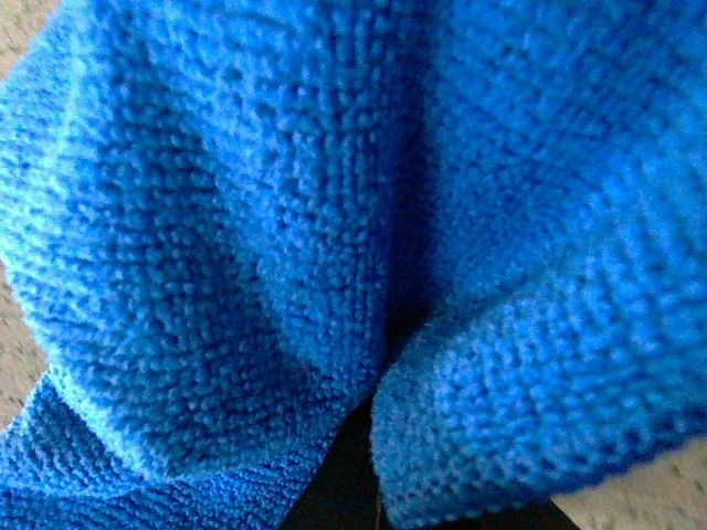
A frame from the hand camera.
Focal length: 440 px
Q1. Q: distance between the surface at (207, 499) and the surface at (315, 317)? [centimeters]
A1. 5.0 cm

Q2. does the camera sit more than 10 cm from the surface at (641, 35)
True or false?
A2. False

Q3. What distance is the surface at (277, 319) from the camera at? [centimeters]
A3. 6.3 cm

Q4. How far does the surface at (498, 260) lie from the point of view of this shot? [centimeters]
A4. 6.4 cm

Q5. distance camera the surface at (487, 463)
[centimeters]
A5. 5.8 cm

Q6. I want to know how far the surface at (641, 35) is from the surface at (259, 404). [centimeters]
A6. 7.3 cm

